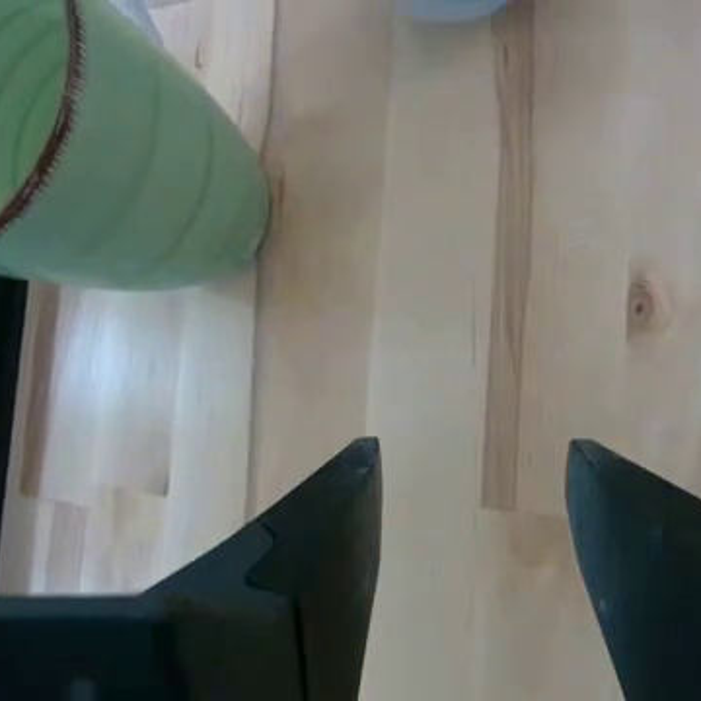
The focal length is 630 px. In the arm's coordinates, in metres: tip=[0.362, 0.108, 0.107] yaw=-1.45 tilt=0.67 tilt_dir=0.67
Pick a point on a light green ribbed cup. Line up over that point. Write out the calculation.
Light green ribbed cup: pixel (59, 168)
Spot straight below the gripper: (572, 479)
Offset right in the image ≈ -0.101 m
Offset up in the image ≈ 0.074 m
Image right, in the arm's axes = (cos(yaw), sin(yaw)) = (cos(-1.45), sin(-1.45)) = (0.121, -0.993)
Image up, in the arm's axes = (-sin(yaw), cos(yaw)) = (0.993, 0.121)
Move = offset right × image right + offset up × image up = -0.101 × (0.121, -0.993) + 0.074 × (0.993, 0.121) = (0.061, 0.109) m
Goal = tip + move = (0.362, 0.108) + (0.061, 0.109) = (0.423, 0.217) m
Length of the move = √(0.061² + 0.109²) = 0.125 m
Lined up already (within 0.02 m)? 0.125 ≥ 0.02, so no
